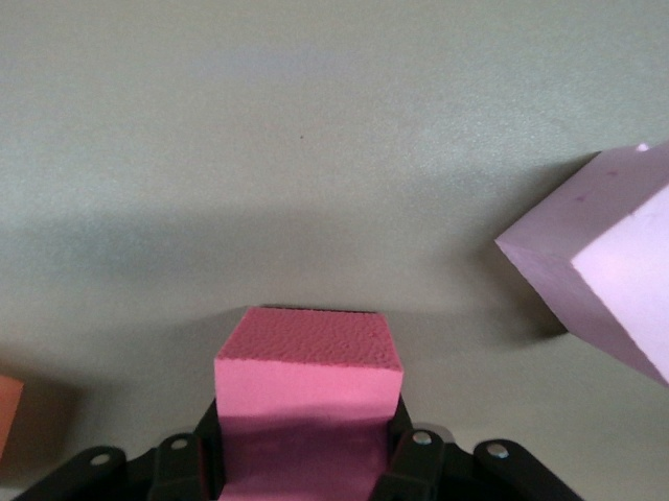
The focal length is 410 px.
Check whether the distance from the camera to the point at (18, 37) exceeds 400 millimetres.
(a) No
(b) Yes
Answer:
(a) No
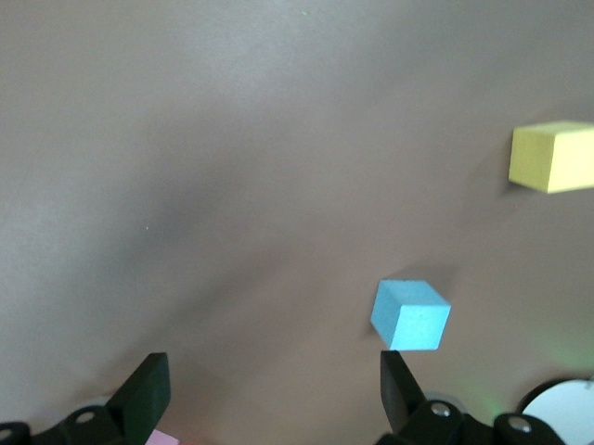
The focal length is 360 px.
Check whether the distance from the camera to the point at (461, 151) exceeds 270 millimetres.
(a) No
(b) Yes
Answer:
(b) Yes
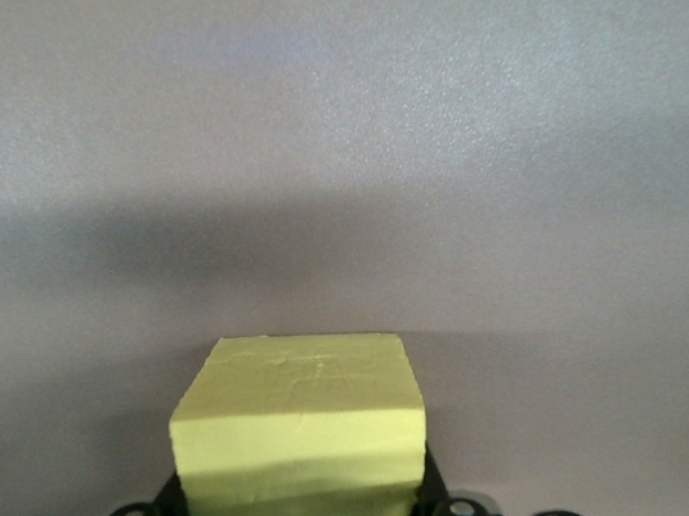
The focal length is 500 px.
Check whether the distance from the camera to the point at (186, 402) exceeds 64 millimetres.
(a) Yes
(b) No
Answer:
(a) Yes
